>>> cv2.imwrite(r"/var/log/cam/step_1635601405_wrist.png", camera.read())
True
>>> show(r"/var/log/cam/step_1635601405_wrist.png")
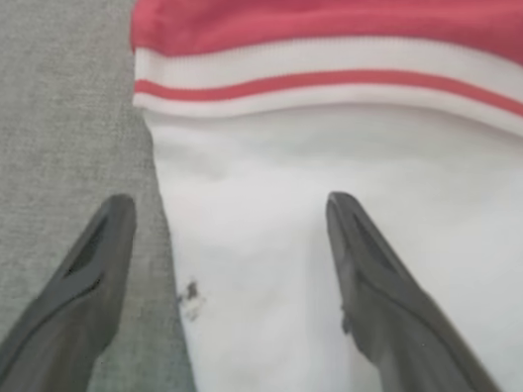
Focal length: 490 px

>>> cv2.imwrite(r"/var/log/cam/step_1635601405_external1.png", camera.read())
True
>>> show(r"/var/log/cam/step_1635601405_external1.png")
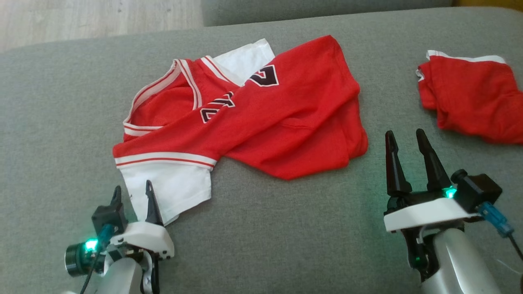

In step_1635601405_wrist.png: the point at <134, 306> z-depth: 0.106 m
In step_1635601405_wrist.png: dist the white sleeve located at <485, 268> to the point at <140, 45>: 0.099 m
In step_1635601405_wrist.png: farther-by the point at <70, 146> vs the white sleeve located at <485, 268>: 0.026 m
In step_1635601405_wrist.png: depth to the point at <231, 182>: 0.119 m
